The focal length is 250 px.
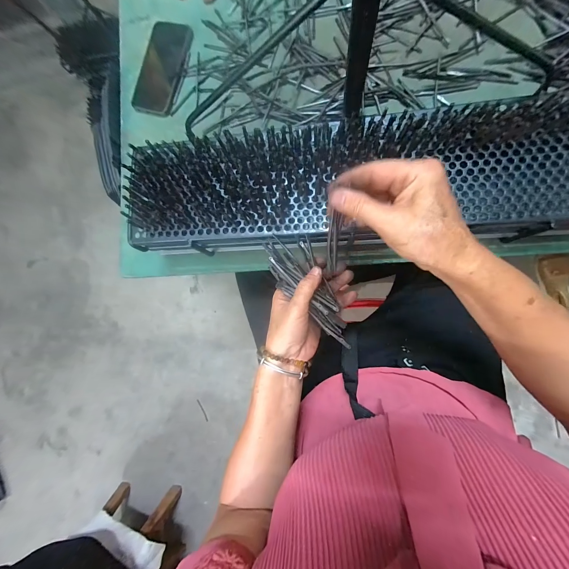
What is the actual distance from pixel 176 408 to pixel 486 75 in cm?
137.5

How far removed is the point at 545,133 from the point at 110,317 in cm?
145.4

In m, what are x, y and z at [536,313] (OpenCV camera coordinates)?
(0.198, 0.023, 0.195)

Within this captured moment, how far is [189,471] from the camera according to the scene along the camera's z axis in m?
1.077

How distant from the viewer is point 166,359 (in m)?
1.107

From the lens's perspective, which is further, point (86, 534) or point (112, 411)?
point (112, 411)

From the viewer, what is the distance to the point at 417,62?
37.8 cm

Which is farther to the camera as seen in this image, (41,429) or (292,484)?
(41,429)

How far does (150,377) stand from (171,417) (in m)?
0.201

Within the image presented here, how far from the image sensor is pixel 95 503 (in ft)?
3.720

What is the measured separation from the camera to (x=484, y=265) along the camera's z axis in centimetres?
19.0

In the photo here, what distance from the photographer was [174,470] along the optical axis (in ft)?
3.566

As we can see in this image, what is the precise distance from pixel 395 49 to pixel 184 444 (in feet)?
4.666

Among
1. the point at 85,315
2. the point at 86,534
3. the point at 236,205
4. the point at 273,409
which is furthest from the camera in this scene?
the point at 85,315

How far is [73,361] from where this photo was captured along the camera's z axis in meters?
1.160

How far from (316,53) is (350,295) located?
0.408 m

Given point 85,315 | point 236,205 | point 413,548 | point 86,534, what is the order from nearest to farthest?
point 413,548 < point 236,205 < point 86,534 < point 85,315

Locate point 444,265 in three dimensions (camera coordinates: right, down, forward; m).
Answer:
(0.126, -0.015, 0.195)

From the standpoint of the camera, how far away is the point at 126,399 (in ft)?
3.810

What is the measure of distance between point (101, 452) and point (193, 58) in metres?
1.530

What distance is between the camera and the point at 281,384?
285 millimetres

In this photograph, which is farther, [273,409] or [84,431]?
[84,431]

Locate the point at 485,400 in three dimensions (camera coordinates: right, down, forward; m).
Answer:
(0.261, 0.150, 0.322)
